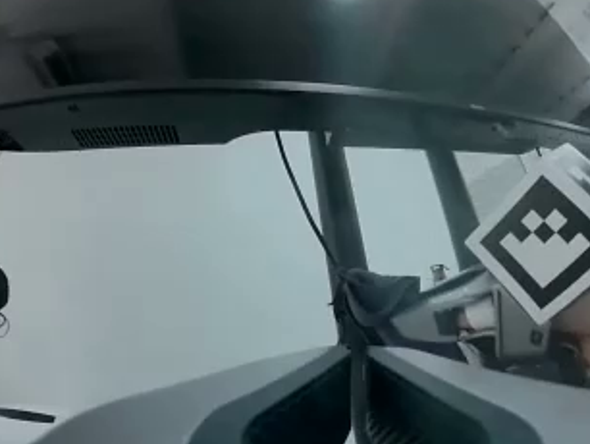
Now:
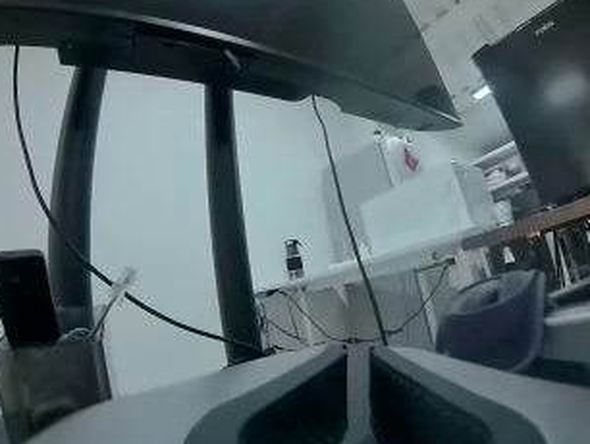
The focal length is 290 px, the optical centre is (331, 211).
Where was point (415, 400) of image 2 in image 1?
on the gripper
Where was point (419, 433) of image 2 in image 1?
on the gripper
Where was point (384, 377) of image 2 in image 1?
on the gripper
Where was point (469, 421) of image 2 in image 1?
on the gripper
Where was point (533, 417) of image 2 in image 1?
on the gripper
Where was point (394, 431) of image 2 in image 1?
on the gripper
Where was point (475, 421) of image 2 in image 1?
on the gripper
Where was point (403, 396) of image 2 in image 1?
on the gripper
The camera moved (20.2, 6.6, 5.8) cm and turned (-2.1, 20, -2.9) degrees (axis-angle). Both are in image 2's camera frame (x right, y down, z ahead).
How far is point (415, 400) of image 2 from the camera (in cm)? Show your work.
Same point in image 1: it moves with the camera, so can't triangulate
Depth by eye ≈ 7.5 cm
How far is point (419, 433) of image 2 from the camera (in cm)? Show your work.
Same point in image 1: it moves with the camera, so can't triangulate
Depth by eye ≈ 7.2 cm
